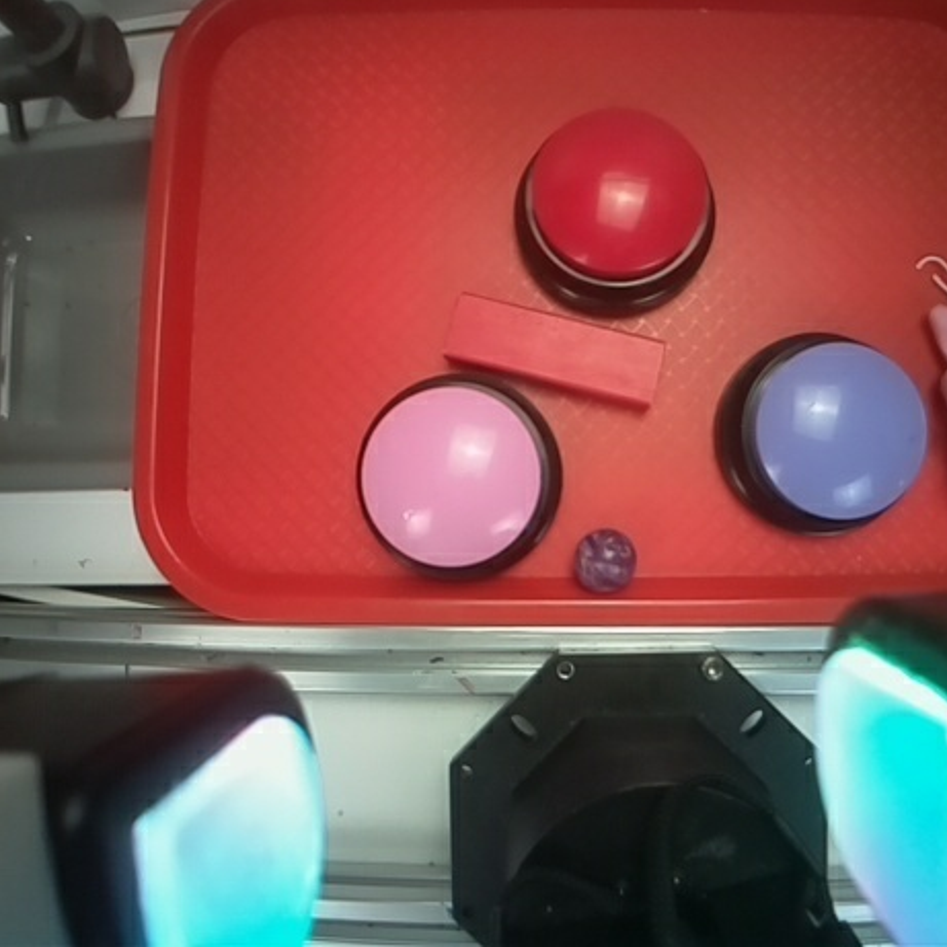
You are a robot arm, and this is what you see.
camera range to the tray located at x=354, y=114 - 0.305 m
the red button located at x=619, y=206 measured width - 0.073 m
